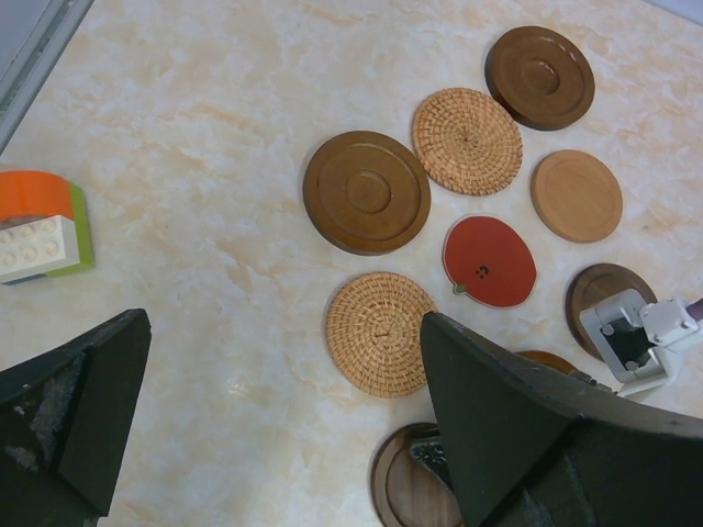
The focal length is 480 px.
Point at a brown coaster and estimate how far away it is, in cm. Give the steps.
Location: (365, 183)
Edges: (303, 193), (428, 193)
Apparent span = 428 − 303 = 125 px
Physical span ≈ 10.9 cm
Distance from the camera = focal length × physical span / apparent span = 480 × 10.9 / 125 = 41.9 cm
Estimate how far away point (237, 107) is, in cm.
41.1
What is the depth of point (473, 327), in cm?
39.5
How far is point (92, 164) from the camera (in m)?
0.38
